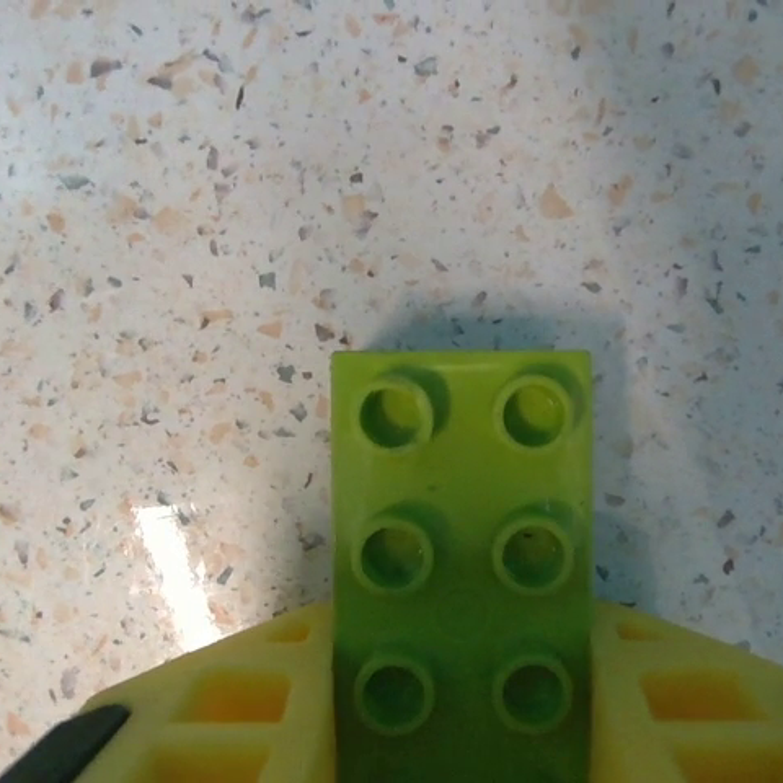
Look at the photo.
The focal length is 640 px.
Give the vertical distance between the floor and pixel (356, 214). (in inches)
0.0 inches
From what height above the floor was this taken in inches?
3.7 inches
